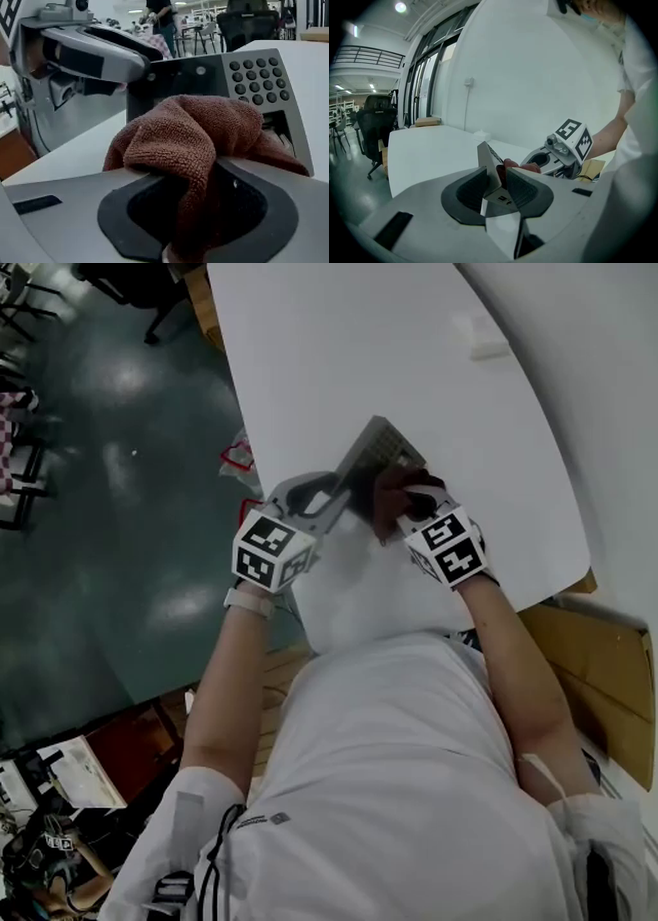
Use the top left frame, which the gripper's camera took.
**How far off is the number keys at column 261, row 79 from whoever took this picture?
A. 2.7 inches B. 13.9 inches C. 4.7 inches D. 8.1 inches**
C.

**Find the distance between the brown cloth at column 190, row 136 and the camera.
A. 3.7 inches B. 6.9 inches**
A.

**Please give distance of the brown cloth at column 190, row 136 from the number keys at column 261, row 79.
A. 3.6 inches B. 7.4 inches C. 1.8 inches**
A.

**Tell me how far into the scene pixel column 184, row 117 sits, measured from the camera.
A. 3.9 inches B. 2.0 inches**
A.

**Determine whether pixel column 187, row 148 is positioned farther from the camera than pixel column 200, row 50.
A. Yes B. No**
B.

